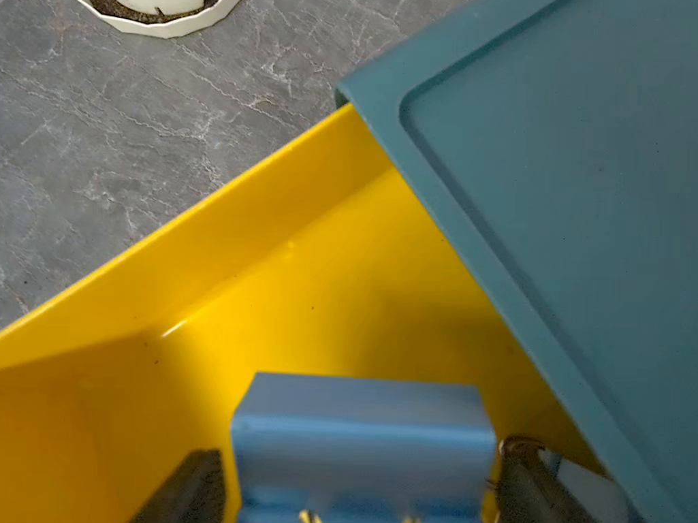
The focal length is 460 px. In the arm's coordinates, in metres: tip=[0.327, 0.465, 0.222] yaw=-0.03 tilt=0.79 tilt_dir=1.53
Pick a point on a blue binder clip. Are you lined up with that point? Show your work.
Blue binder clip: at (362, 430)
Where the gripper would land if lowered vertically: (359, 481)
Error right in the picture: about 0.000 m
Error up in the picture: about 0.010 m
Picture right, in the arm's axes = (cos(yaw), sin(yaw)) = (cos(-0.03), sin(-0.03)) = (1.000, -0.030)
Picture up, in the arm's axes = (-sin(yaw), cos(yaw)) = (0.030, 1.000)
Move = error right * picture right + error up * picture up = 0.000 * (1.000, -0.030) + 0.010 * (0.030, 1.000) = (0.000, 0.010) m
Target = tip + move = (0.327, 0.465) + (0.000, 0.010) = (0.327, 0.475) m
Distance to move = sqrt(0.000^2 + 0.010^2) = 0.010 m
Lined up (within 0.02 m)? 0.010 < 0.02, so yes
